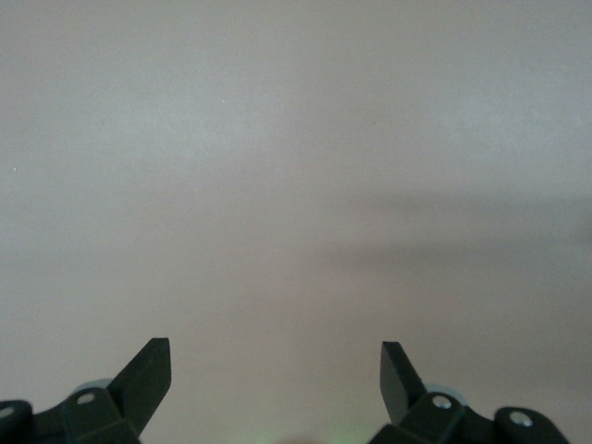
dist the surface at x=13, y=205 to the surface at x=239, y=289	41.1cm
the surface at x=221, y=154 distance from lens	58.5cm
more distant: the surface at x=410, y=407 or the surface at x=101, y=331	the surface at x=101, y=331
